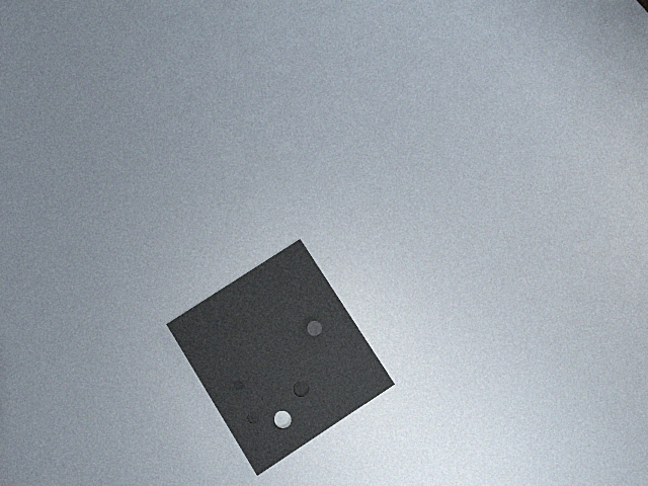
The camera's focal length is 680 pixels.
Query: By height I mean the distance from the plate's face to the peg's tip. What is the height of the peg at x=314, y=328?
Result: About 2 centimeters.
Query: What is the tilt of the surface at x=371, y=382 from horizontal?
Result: About 0 deg.
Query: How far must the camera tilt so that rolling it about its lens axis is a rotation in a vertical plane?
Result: About 80 deg.
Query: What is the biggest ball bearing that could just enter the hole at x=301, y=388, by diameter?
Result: About 1 centimeter.
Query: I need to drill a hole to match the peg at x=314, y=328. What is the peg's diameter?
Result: About 1 centimeter.
